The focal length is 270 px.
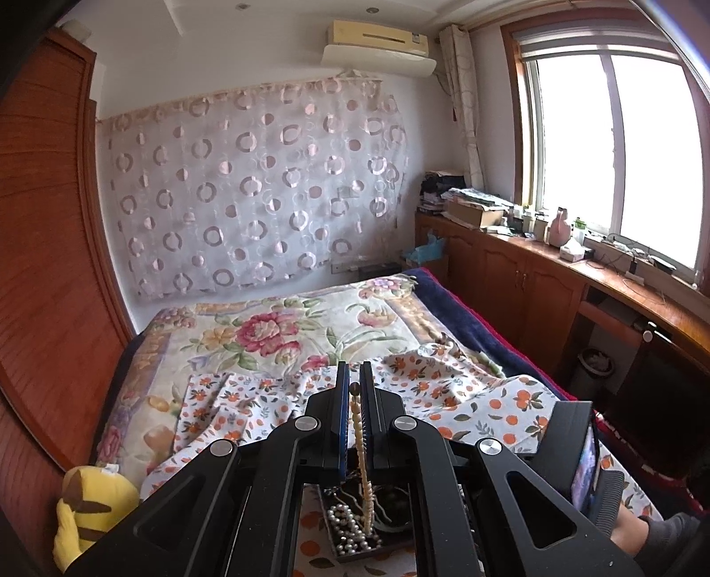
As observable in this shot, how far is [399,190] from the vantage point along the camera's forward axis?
6.644 feet

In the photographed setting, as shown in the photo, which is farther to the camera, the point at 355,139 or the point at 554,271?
the point at 355,139

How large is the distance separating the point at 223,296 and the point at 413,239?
5.270ft

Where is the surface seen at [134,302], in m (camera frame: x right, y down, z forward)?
(-1.719, 0.005, 1.625)

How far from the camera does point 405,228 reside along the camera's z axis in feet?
7.14

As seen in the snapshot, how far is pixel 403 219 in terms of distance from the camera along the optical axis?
7.014 ft

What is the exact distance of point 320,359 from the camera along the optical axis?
0.91 meters

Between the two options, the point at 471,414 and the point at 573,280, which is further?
the point at 573,280

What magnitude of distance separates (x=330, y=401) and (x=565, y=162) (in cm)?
203.3

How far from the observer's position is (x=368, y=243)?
2130 mm

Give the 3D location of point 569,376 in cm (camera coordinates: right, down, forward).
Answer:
(127.2, 44.1, 120.8)

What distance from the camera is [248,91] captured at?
135.0cm

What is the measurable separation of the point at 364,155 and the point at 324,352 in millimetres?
1534

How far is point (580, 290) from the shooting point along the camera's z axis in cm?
94.7

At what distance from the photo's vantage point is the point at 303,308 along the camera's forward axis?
121.9cm

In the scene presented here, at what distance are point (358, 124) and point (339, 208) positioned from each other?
0.66 meters

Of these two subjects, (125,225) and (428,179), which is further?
(428,179)
